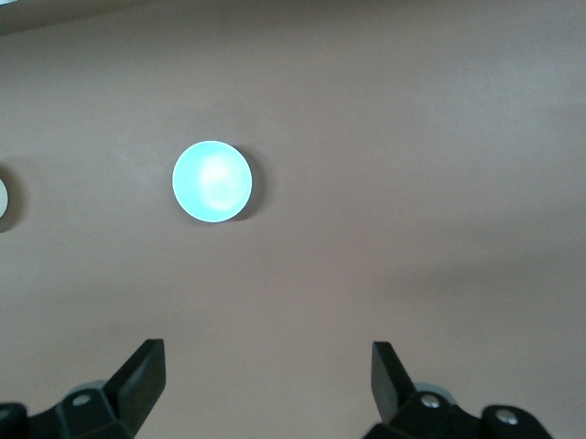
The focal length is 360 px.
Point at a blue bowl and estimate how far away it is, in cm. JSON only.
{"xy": [211, 181], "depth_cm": 56.1}
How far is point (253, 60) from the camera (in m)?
0.542
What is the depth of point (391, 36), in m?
0.525
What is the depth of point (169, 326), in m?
0.602
